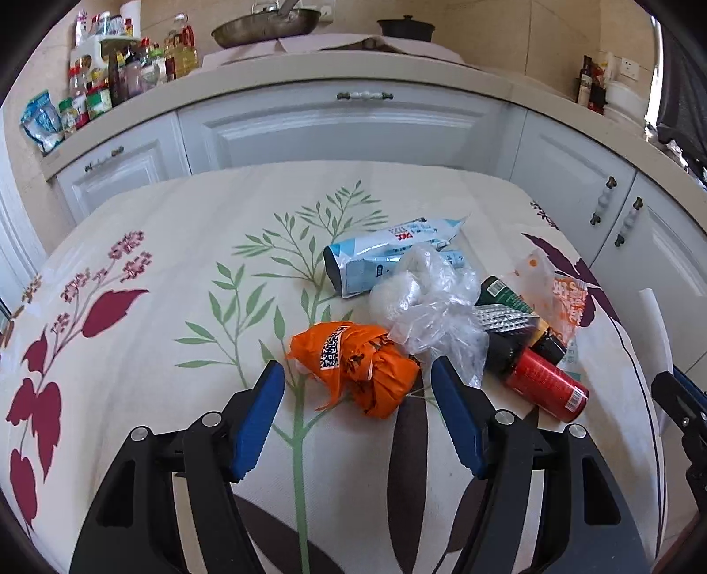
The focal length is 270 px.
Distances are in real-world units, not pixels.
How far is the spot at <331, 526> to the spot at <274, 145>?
approx. 23.6 in
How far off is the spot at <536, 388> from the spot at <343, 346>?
approx. 4.1 in
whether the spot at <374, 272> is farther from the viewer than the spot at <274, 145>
no
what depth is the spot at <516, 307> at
approx. 5.5 in
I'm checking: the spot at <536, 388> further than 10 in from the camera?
no
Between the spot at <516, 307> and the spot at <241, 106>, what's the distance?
approx. 22.1 in
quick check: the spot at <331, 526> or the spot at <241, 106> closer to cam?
the spot at <331, 526>
